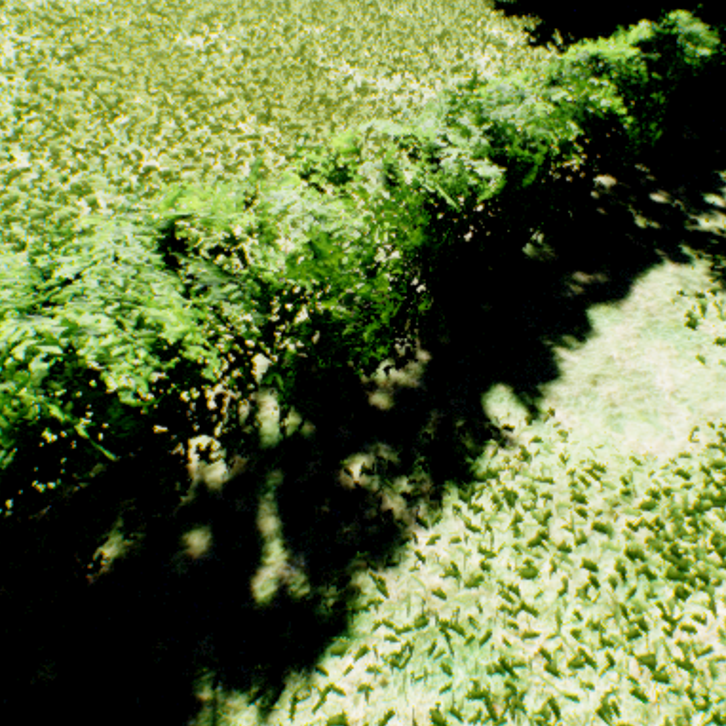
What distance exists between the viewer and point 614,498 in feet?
14.3

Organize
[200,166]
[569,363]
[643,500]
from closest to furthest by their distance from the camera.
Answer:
[643,500]
[569,363]
[200,166]

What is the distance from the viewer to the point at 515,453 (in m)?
4.69

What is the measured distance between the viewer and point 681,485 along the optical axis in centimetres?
444

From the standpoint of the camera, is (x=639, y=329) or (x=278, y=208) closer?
(x=278, y=208)

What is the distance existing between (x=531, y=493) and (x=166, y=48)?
32.2 feet

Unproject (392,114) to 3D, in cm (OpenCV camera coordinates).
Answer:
(49, -400, 934)

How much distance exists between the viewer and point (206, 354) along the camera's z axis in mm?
4887

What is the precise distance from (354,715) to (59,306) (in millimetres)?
2566

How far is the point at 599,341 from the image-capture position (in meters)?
5.74

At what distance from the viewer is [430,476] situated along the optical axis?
178 inches

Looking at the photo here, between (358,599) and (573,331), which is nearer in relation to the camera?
(358,599)

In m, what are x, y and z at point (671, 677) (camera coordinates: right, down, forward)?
(1.68, 1.67, 3.36)

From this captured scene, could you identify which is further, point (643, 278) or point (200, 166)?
point (200, 166)

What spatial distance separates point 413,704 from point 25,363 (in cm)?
264

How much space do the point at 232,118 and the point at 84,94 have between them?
2097 millimetres

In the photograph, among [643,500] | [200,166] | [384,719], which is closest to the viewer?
[384,719]

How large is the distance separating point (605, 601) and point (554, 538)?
0.46 metres

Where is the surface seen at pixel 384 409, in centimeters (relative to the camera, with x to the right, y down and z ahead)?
(20, 35, 500)

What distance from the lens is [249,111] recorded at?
8855 mm

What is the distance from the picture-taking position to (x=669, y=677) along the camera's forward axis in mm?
3392

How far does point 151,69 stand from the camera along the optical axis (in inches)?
378

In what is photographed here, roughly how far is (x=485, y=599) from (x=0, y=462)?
2.69 meters
